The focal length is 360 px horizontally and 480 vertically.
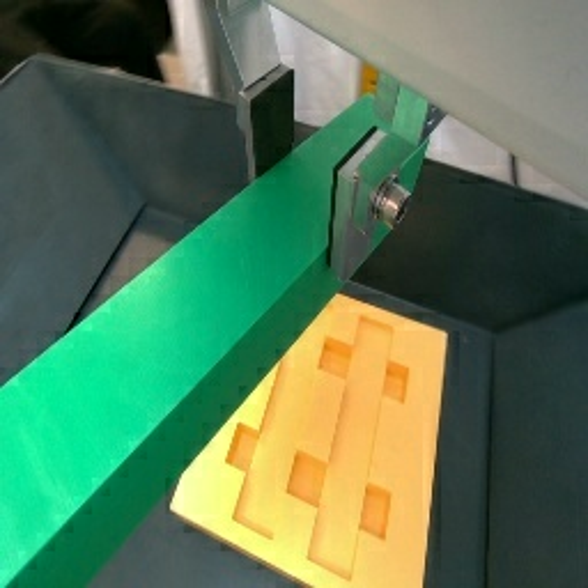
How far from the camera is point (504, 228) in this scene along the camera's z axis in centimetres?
38.9

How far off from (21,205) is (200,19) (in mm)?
302

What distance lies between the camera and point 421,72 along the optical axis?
0.067 metres

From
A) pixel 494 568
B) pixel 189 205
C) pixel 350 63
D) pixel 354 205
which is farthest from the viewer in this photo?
pixel 189 205

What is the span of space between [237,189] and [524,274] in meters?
0.364

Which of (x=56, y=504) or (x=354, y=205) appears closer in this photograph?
(x=56, y=504)

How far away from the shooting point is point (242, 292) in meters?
0.129

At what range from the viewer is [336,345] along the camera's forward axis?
41.5 centimetres

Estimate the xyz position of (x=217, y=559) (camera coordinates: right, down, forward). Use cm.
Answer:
(-7.1, 20.2, 36.1)

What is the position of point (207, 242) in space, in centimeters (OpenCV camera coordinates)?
(-3.1, -1.5, 13.9)

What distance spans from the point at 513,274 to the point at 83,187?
0.575m

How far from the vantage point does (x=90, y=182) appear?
1.716 feet

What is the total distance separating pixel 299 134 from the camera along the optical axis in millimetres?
437

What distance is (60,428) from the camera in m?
0.102

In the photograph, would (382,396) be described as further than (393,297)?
No

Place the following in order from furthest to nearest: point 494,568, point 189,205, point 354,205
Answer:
point 189,205
point 494,568
point 354,205

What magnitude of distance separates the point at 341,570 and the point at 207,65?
0.501 metres

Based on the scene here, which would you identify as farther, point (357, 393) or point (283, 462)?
point (357, 393)

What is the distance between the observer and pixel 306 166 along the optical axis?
0.165 metres

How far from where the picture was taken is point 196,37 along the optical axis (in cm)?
50.3

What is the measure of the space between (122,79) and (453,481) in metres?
0.542

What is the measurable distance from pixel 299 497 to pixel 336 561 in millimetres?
56

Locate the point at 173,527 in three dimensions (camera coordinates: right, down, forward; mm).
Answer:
(-120, 184, 374)
